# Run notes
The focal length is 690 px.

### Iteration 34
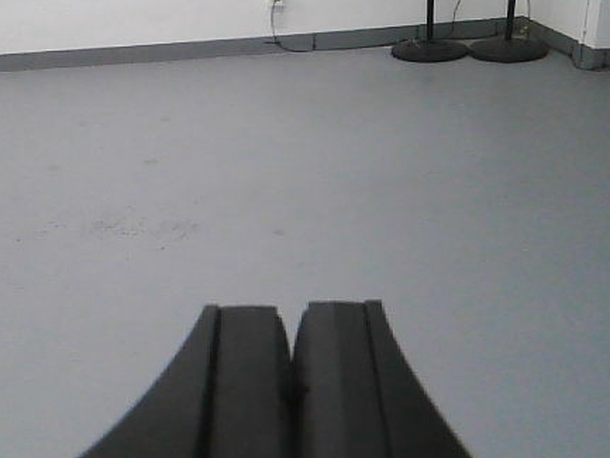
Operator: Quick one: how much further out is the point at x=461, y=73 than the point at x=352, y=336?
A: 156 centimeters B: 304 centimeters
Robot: B
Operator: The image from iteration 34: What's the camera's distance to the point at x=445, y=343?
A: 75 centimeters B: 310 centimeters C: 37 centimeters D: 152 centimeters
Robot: D

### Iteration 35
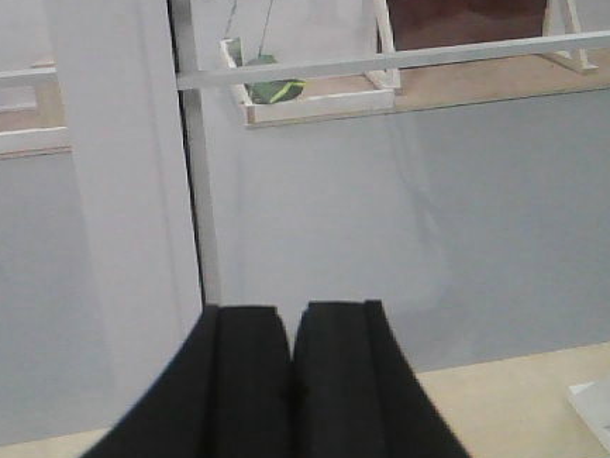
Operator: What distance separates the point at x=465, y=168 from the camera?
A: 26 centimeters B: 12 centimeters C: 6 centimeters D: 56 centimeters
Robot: D
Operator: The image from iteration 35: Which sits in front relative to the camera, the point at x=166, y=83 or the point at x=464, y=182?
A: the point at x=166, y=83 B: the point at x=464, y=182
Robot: A

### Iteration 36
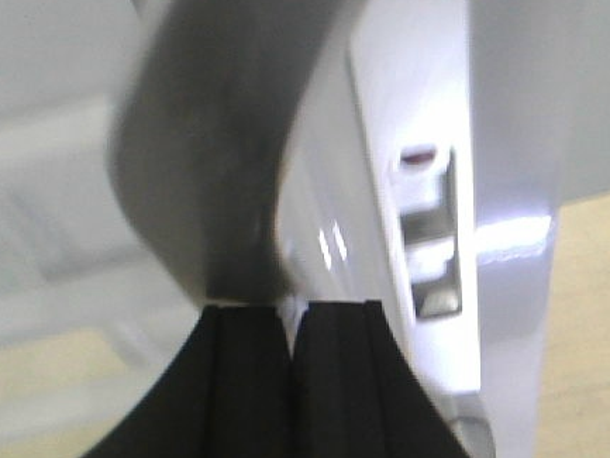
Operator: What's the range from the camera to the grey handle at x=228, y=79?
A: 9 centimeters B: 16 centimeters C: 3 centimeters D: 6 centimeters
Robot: A
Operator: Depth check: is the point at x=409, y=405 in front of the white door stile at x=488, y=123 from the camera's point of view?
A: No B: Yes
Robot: B
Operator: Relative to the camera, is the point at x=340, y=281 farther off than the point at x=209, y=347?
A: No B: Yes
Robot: B
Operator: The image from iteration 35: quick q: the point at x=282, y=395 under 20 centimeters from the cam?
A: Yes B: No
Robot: A
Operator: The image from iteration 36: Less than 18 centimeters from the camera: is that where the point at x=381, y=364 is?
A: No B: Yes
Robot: B
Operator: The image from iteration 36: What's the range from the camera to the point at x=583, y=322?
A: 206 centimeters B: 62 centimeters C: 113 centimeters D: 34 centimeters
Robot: C
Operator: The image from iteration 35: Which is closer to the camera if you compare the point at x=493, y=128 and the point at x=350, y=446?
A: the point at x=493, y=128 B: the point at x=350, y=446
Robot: B
